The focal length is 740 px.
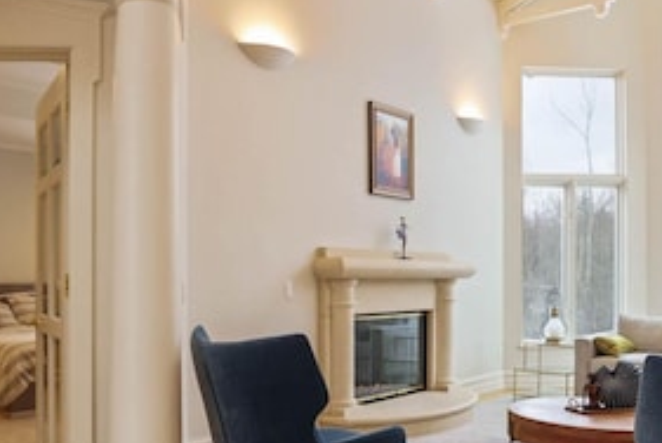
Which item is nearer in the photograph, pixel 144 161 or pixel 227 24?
pixel 144 161

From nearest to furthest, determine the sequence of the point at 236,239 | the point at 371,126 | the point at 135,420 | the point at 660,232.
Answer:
the point at 135,420 < the point at 236,239 < the point at 371,126 < the point at 660,232

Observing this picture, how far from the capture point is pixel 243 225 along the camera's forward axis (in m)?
4.71

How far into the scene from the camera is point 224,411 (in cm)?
288

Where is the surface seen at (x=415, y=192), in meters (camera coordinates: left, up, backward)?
(-0.69, 0.23, -6.40)

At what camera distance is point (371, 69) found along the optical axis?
236 inches

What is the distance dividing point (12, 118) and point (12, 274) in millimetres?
1964

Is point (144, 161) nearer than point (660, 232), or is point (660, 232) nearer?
point (144, 161)

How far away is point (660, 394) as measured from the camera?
2.01m

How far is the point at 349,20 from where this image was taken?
580cm

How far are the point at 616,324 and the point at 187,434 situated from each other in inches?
192

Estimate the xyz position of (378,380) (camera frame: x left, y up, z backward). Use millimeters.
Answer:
(-349, -1251, -5734)

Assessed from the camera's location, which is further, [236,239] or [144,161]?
[236,239]

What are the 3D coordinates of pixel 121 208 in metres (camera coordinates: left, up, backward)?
(0.78, 0.04, -2.66)

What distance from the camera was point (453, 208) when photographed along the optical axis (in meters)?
6.91

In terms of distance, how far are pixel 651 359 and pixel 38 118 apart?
311cm

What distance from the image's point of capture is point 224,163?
182 inches

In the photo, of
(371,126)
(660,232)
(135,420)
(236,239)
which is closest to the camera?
(135,420)

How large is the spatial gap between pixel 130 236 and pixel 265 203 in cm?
226

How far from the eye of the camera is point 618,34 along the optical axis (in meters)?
7.75

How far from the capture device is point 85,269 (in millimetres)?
2964

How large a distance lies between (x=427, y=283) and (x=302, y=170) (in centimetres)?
163

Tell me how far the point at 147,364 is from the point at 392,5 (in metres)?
4.47
